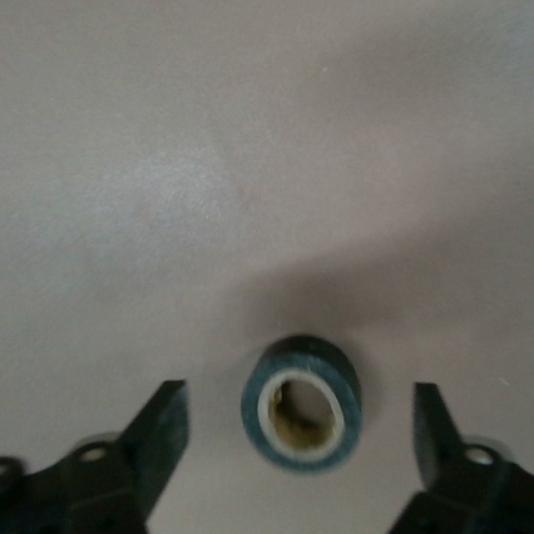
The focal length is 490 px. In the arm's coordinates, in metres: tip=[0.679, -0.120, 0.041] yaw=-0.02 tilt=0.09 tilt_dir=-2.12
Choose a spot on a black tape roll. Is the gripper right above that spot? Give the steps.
Black tape roll: pixel (302, 404)
Going straight down, the gripper lands at: (306, 386)
Offset right in the image: about -0.005 m
Offset up in the image: about -0.018 m
Image right, in the arm's axes = (cos(yaw), sin(yaw)) = (cos(-0.02), sin(-0.02)) = (1.000, -0.020)
Image up, in the arm's axes = (-sin(yaw), cos(yaw)) = (0.020, 1.000)
Move = offset right * image right + offset up * image up = -0.005 * (1.000, -0.020) + (-0.018) * (0.020, 1.000) = (-0.005, -0.018) m
New position = tip + move = (0.679, -0.120) + (-0.005, -0.018) = (0.674, -0.138) m
Distance to move = sqrt((-0.005)^2 + (-0.018)^2) = 0.019 m
Lined up (within 0.02 m)? 0.019 < 0.02, so yes
